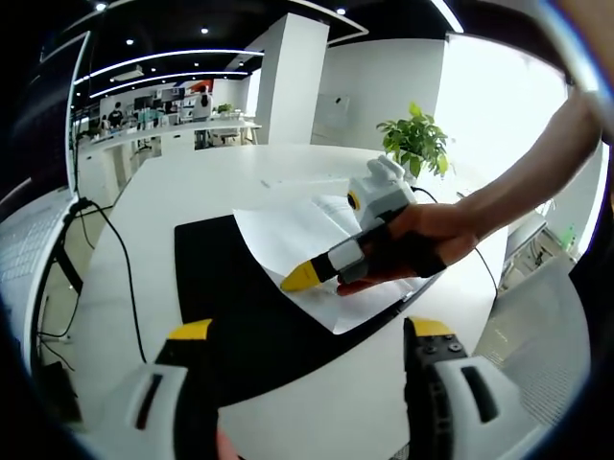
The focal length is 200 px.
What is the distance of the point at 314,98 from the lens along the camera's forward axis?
2.640 meters

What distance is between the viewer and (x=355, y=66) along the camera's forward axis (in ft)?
8.315

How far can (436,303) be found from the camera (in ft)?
0.847

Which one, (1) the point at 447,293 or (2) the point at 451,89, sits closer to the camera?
(1) the point at 447,293

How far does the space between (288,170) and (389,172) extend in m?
0.521

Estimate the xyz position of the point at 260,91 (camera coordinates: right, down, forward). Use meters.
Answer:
(-0.761, -2.147, 2.526)

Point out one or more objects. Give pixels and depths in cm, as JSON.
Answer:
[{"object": "page", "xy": [287, 225], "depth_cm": 37.7}]

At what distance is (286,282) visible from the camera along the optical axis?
22.0 centimetres

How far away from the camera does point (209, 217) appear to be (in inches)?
14.65

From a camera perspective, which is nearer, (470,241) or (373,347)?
(470,241)

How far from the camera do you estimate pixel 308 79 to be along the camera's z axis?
2.385m

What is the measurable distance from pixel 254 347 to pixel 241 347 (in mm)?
14

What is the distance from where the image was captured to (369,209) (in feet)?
0.702

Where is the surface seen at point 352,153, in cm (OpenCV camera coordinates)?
(26.6, -47.6, 117.6)

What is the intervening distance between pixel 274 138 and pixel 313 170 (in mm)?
2355

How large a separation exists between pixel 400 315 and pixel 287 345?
0.508ft

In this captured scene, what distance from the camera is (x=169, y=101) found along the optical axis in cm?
316.8

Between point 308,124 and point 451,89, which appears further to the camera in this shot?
point 308,124
